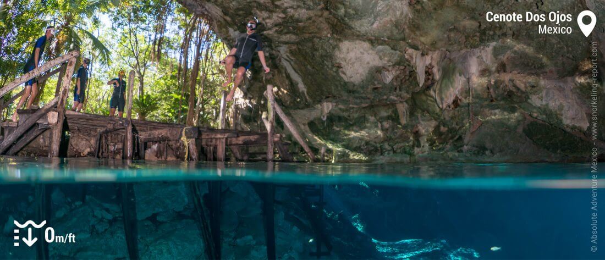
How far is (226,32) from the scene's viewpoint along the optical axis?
1508 cm

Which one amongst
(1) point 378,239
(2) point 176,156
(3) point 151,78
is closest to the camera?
(1) point 378,239

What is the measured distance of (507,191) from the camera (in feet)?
31.6

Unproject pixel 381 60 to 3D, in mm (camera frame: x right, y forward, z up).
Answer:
(2344, 14906, 2044)

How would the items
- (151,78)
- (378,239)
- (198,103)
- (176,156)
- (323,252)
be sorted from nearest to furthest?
(323,252)
(378,239)
(176,156)
(198,103)
(151,78)

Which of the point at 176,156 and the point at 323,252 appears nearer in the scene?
the point at 323,252

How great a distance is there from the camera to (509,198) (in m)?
10.1

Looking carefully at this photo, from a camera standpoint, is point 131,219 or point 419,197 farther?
point 419,197

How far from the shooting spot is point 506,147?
15.8 m

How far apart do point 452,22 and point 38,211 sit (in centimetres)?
1110

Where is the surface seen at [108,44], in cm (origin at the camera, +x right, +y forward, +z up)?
(-1211, 3148, 534)

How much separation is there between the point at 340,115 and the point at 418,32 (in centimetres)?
394

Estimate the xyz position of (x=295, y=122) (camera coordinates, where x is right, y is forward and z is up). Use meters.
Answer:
(-0.25, 16.88, 0.24)

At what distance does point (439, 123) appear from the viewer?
53.1 feet

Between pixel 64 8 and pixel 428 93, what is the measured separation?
14.4 m

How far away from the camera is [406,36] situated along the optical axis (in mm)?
14289

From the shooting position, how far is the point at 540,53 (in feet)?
46.1

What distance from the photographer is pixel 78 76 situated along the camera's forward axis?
45.1 ft

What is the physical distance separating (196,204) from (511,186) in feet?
18.9

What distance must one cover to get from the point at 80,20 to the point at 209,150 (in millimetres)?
14934

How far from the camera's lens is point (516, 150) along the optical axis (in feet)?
51.7

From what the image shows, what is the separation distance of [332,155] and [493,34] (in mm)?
5914

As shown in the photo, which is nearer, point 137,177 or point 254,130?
point 137,177
